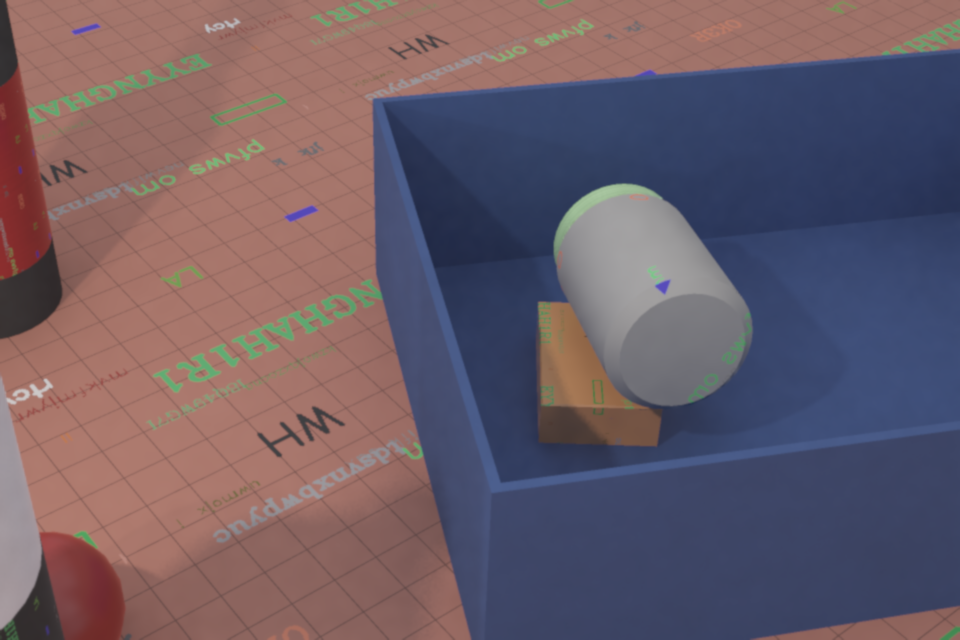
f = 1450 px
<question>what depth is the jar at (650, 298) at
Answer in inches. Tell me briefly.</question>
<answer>Around 26.7 inches.</answer>
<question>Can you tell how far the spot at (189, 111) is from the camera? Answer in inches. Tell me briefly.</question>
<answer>About 39.4 inches from the camera.</answer>
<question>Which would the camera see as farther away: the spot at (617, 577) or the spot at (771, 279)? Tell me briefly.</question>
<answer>The spot at (771, 279), by depth.</answer>
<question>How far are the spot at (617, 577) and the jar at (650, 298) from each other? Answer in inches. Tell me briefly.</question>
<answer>Estimated: 5.4 inches.</answer>
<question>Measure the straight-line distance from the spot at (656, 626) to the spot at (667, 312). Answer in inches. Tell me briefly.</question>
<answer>It comes to 5.7 inches.</answer>
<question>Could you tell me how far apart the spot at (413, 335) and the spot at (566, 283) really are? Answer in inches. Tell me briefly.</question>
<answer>roughly 3.3 inches</answer>
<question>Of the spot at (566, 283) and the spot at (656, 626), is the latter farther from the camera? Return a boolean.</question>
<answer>False</answer>
